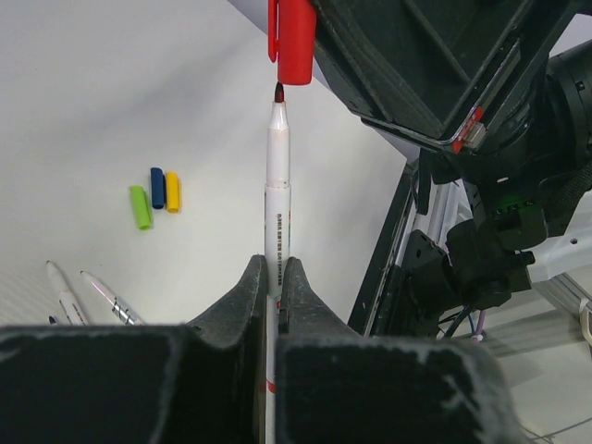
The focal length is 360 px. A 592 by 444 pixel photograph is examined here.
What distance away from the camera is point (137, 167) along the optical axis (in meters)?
0.354

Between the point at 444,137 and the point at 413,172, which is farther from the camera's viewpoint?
the point at 413,172

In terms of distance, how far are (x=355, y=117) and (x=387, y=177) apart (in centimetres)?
11.8

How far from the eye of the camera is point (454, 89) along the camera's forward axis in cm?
14.1

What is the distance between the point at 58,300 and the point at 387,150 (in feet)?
1.684

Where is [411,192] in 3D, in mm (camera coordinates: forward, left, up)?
(586, -188, 51)

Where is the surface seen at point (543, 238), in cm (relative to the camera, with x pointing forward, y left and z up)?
(25.4, -17.6, -1.0)

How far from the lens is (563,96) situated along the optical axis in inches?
7.79

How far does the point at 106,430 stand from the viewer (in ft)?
0.095

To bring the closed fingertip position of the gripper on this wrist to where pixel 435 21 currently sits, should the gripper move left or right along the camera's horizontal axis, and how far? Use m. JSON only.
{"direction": "right", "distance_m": 0.049}

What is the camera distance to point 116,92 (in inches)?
15.08

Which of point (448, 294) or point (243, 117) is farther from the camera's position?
point (243, 117)

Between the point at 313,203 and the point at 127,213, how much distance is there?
0.720 ft

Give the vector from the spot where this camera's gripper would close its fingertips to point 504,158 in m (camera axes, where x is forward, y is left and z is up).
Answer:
(0.072, -0.128, 0.059)

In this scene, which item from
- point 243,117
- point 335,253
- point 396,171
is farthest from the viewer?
point 396,171

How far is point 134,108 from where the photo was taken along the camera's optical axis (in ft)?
1.264

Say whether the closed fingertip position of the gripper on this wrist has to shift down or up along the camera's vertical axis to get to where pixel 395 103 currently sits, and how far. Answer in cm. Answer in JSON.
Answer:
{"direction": "up", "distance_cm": 6.5}

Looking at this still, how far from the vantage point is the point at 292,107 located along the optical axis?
0.530 metres

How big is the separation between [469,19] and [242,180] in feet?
1.005

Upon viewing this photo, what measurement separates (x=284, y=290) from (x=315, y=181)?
381mm

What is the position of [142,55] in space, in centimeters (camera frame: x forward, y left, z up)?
(42.7, 18.1, 20.0)

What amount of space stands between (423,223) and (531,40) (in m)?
0.433

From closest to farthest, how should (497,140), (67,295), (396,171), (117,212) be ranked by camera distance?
(497,140)
(67,295)
(117,212)
(396,171)

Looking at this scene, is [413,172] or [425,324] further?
[413,172]

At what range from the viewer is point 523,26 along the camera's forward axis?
5.60 inches

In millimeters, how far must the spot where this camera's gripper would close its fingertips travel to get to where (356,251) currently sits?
320

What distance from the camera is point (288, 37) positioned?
108 mm
